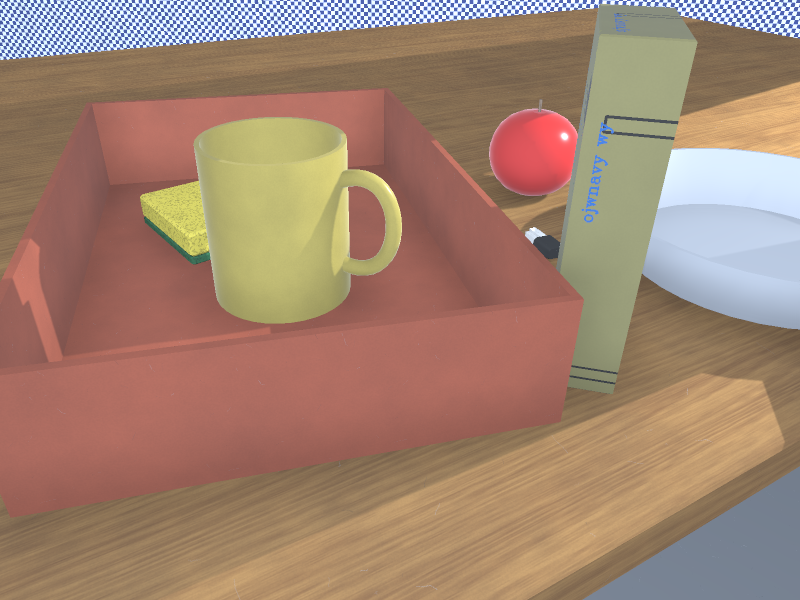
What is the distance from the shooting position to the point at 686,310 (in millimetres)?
441

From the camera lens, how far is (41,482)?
11.14 inches

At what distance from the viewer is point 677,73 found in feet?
0.906

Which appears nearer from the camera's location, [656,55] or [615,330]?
[656,55]

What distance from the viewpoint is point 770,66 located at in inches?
41.76

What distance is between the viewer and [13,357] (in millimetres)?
303

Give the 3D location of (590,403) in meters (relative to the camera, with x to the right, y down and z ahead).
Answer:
(0.103, 0.056, 0.359)

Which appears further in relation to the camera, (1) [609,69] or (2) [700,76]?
(2) [700,76]

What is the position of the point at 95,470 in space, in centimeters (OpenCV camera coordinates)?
(-13.1, 7.3, 28.7)

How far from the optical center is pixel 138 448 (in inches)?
11.29

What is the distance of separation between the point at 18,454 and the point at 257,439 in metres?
0.096

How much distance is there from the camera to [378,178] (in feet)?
1.281

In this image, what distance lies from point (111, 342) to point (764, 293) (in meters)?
0.391

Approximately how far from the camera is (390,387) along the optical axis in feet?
1.000

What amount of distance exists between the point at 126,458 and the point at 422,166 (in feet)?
1.052

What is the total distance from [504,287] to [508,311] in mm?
89

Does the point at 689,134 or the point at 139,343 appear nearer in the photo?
the point at 139,343
